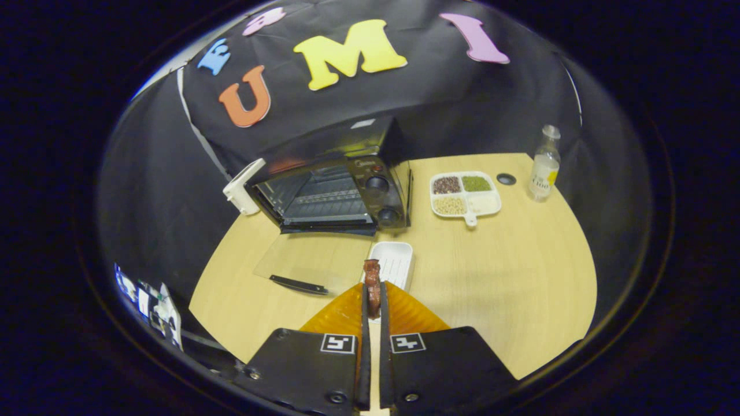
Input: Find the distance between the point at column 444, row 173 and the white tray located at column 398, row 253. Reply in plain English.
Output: The distance is about 29.5 cm.
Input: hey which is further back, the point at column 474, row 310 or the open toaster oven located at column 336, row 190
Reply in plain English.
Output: The open toaster oven located at column 336, row 190, by depth.
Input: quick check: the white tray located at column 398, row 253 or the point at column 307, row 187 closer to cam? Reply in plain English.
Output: That would be the white tray located at column 398, row 253.
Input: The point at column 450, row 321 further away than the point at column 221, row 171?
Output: no
